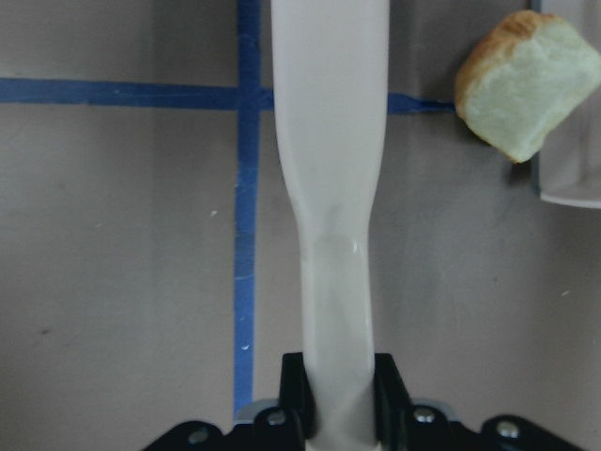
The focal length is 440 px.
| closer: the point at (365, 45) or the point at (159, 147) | point at (365, 45) |
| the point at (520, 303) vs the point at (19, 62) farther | point at (520, 303) |
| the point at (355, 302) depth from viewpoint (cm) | 13.6 |
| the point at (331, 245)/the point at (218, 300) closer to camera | point at (331, 245) |
